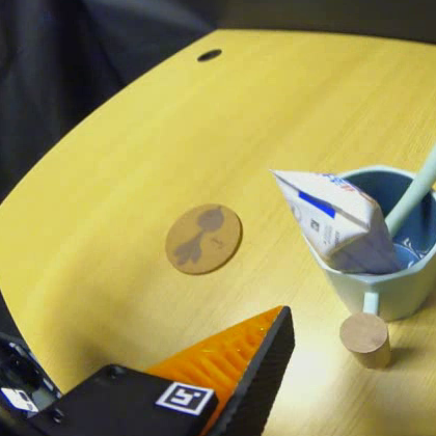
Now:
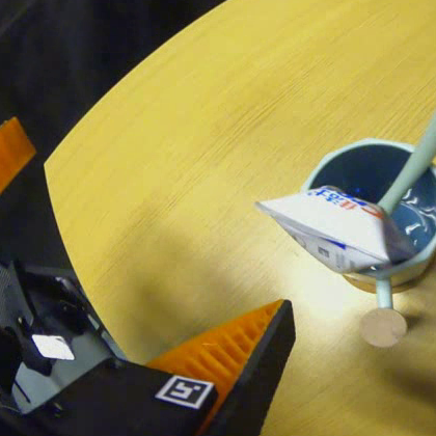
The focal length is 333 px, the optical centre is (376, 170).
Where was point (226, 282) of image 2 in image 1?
hidden
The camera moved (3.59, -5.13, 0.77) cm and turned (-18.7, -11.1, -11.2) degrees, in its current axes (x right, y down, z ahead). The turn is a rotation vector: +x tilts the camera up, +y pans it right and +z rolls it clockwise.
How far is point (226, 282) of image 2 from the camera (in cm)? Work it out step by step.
Same point in image 1: hidden, so can't triangulate
Estimated depth ≈ 25.5 cm
